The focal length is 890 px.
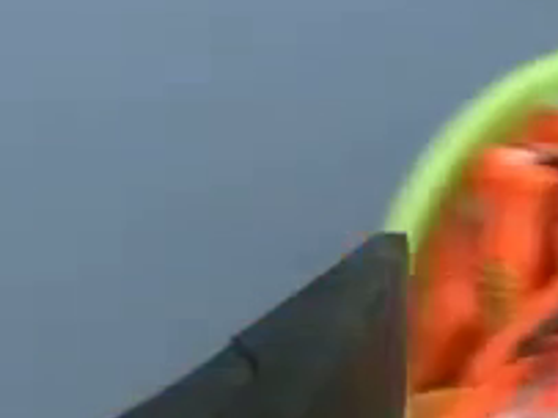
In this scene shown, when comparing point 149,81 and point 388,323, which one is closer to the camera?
point 388,323

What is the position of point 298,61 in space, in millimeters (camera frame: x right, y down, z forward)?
(8, -53, 325)

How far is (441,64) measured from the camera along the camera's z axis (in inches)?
12.80

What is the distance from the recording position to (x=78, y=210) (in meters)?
0.314

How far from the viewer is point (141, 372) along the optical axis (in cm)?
30.3

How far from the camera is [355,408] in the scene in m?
0.078

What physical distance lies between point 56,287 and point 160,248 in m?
0.033

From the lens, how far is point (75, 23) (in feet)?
1.080

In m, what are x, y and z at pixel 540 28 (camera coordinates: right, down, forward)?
(0.100, -0.069, 0.329)

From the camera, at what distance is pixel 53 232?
1.025 ft

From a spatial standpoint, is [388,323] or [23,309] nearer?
[388,323]

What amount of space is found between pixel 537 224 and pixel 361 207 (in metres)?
0.111

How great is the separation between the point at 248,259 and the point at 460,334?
0.112 meters

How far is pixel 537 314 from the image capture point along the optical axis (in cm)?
20.0

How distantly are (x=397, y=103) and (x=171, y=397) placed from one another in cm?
26.2

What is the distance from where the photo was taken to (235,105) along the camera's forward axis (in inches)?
12.67

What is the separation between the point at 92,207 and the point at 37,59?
0.185 feet

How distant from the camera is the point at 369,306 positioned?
3.30 inches

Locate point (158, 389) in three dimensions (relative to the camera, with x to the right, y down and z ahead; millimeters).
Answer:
(-35, 56, 301)

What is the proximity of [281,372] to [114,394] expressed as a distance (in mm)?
239
